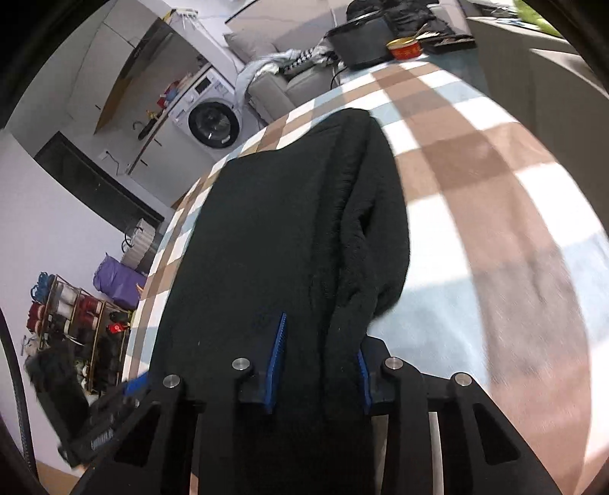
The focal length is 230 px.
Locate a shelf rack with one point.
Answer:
[73, 320]

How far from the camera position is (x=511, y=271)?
0.095 metres

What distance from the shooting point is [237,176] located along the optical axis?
0.337m

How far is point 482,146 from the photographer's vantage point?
0.136 metres

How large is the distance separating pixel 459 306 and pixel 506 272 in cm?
3.5

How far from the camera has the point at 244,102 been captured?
1.310 metres

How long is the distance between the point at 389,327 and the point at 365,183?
0.110m

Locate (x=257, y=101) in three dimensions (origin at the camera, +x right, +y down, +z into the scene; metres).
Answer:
(-0.394, -1.110, 1.290)

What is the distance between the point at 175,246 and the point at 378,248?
0.437 meters

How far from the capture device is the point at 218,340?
0.179 metres

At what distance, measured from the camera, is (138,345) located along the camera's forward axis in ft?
1.106

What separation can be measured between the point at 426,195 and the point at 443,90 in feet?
0.612

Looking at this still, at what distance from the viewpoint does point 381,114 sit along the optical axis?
0.235 metres

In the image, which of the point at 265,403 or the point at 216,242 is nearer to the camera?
the point at 265,403

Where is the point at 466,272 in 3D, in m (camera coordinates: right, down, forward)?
(0.086, 0.005, 0.112)

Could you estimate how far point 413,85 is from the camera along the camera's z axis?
234 millimetres

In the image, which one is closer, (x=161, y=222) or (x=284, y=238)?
(x=284, y=238)

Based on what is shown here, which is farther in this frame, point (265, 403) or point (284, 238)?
point (284, 238)
